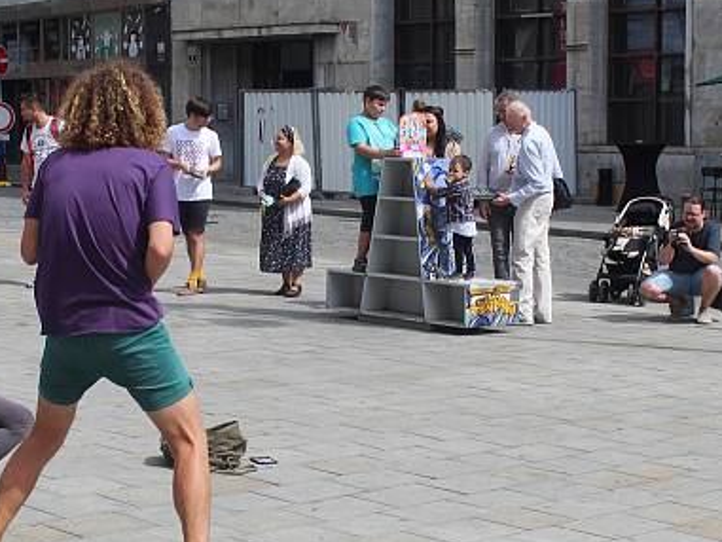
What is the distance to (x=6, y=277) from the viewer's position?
1763 cm

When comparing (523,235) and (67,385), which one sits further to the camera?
(523,235)

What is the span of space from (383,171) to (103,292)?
8.46 meters

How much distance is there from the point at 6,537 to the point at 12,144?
3737 centimetres

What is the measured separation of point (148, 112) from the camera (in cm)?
618

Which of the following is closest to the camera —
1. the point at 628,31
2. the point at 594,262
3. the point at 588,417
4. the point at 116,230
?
the point at 116,230

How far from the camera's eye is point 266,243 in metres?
16.1

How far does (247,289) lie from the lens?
1669cm

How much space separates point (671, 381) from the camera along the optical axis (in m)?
11.3

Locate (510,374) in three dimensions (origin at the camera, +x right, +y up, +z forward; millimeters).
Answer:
(939, -648, 11551)

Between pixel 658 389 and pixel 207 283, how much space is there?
6.88 metres

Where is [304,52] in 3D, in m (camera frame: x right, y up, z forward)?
(-1.14, 4.40, 37.03)

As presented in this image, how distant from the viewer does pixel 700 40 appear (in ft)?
94.0

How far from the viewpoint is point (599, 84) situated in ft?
101

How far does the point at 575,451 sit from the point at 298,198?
23.8 ft

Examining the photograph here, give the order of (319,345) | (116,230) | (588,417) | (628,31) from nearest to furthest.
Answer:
(116,230)
(588,417)
(319,345)
(628,31)

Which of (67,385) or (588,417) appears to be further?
(588,417)

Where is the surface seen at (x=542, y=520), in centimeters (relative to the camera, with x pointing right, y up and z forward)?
(74, -101, 748)

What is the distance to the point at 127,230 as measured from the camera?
598 cm

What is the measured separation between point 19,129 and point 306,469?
36533 mm

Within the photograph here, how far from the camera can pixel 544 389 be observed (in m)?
11.0

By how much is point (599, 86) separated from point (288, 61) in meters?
8.78
